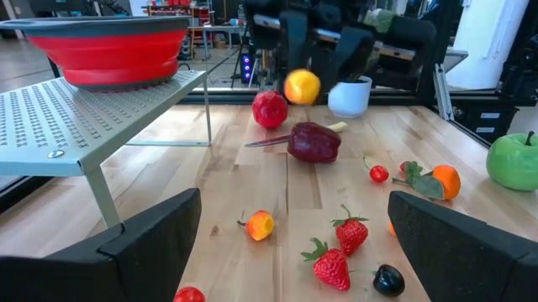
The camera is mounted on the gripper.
(1) To stretch a string straight from the camera to one object, which needs the longer string, the fruit near <513, 155> or the strawberry near <331, 273>?
Solution: the fruit
(2) Splitting the photo into two halves along a vertical line through the gripper, is the fruit near <513, 155> missing from the right or left part?
Solution: left
(3) A curtain is raised over the photo from its bottom edge. Which of the strawberry near <331, 273> or the fruit near <513, 155> gets covered first?
Solution: the strawberry
(4) Suppose an object were set at the exact midpoint of the fruit near <513, 155> and the strawberry near <331, 273>. Would it show up left of the fruit near <513, 155> in the image?
Solution: yes
